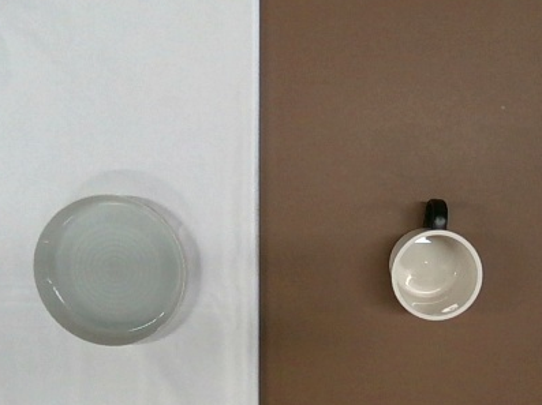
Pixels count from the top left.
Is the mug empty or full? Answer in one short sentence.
The mug is empty.

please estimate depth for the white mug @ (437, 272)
63.1 cm

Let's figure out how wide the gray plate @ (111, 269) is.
18.9 cm

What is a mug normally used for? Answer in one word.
Drinking

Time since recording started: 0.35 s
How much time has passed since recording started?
0.35 s

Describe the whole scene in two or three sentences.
A round grey-green plate sits on a white surface on the left. On the right, a pale mug with a black handle sits on a brown surface. The two surfaces meet along a straight vertical line.

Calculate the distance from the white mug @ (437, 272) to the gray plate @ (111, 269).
39.6 cm

